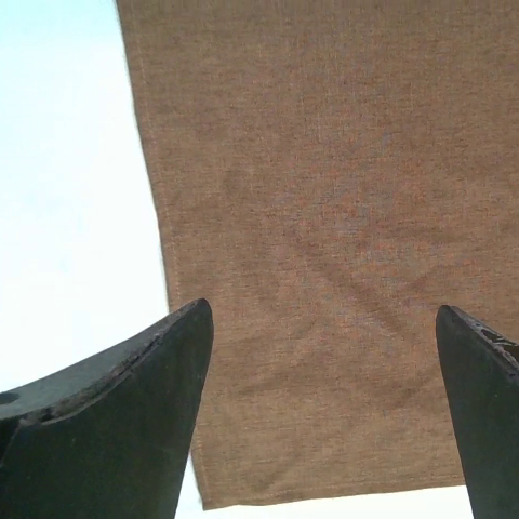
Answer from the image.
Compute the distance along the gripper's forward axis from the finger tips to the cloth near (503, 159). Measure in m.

roughly 0.177 m

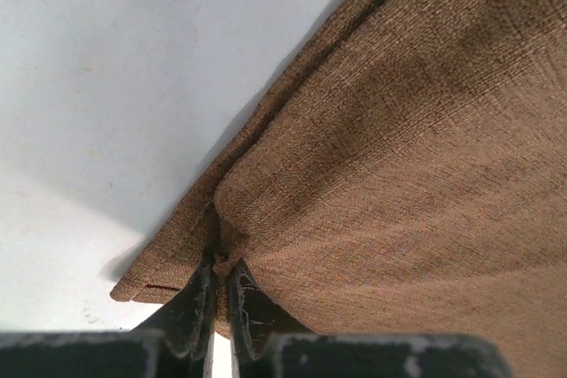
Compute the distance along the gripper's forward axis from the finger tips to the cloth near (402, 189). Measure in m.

roughly 0.012 m

